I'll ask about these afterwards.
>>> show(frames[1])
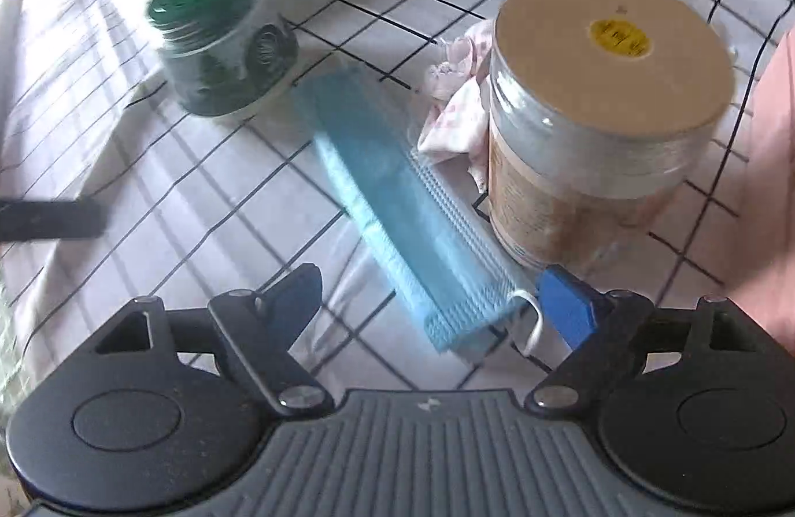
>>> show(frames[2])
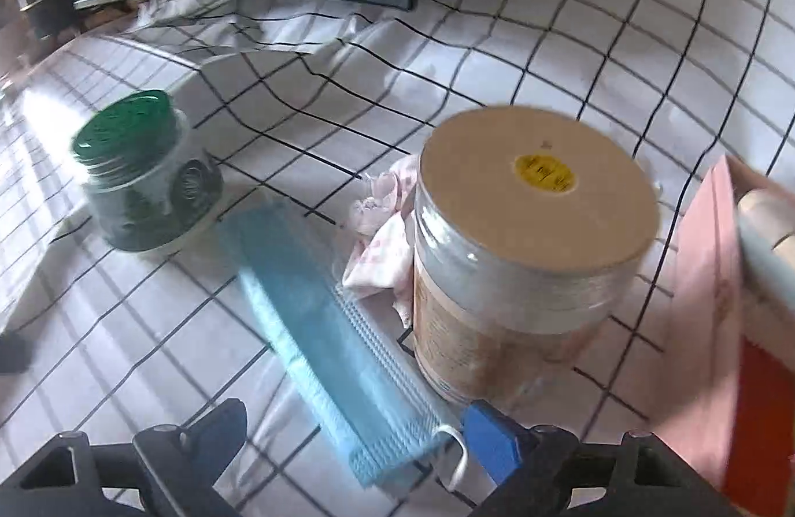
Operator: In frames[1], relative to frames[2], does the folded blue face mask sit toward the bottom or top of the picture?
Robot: Top
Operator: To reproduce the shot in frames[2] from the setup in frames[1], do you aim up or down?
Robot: Up
